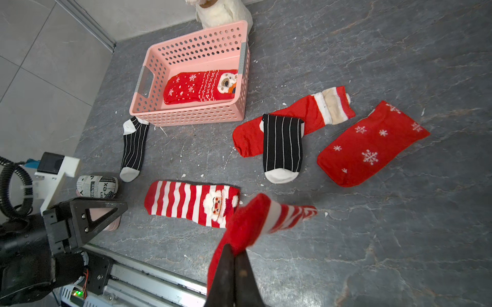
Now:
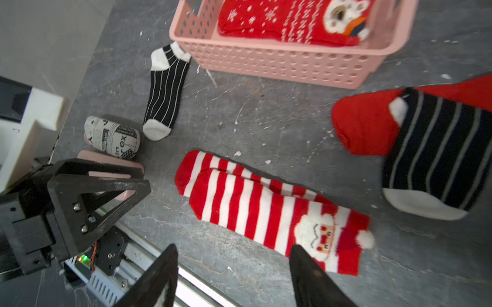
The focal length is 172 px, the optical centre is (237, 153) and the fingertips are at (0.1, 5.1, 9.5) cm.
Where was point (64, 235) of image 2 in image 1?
[76, 232]
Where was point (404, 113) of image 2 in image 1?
[263, 128]
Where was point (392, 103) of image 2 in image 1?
[260, 124]
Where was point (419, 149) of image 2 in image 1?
[275, 145]
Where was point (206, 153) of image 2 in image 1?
[163, 181]
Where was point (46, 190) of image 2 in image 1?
[67, 208]
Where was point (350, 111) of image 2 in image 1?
[240, 133]
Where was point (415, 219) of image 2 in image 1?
[282, 185]
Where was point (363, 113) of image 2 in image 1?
[247, 132]
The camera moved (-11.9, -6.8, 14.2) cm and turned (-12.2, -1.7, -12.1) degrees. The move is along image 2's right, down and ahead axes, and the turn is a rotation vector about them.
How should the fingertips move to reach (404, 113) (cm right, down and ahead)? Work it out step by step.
Same point in image 1: (263, 128)
Lens distortion: small
Corrected for the turn = (263, 128) rotated by (12.2, 1.7, 12.1) degrees = (279, 96)
Parallax in x = 279 − 404 = -125 px
Pixels from centre = 279 − 237 = 42 px
Depth = (focal length × move right − pixels from centre × move ahead) ÷ parallax = (172 × (-11.9) − 42 × 14.2) ÷ (-125) = (-2046.8 − 596.4) ÷ (-125) = -2643.2 ÷ (-125) = 21.1 cm
Right of the camera ≈ 20.6 cm
Down from the camera ≈ -4.7 cm
Offset = (right, down, depth) − fingertips = (20.6, -4.7, 21.1) − (0.1, 5.1, 9.5) = (20.5, -9.8, 11.6) cm
Between the fingers? no
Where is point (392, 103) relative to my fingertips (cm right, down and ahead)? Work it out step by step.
Same point in image 1: (260, 124)
Lens distortion: small
Corrected for the turn = (260, 124) rotated by (12.2, 1.7, 12.1) degrees = (277, 91)
Parallax in x = 277 − 392 = -115 px
Pixels from centre = 277 − 237 = 40 px
Depth = (focal length × move right − pixels from centre × move ahead) ÷ parallax = (172 × (-11.9) − 40 × 14.2) ÷ (-115) = (-2046.8 − 568) ÷ (-115) = -2614.8 ÷ (-115) = 22.7 cm
Right of the camera ≈ 20.5 cm
Down from the camera ≈ -6.2 cm
Offset = (right, down, depth) − fingertips = (20.5, -6.2, 22.7) − (0.1, 5.1, 9.5) = (20.4, -11.3, 13.2) cm
Between the fingers? no
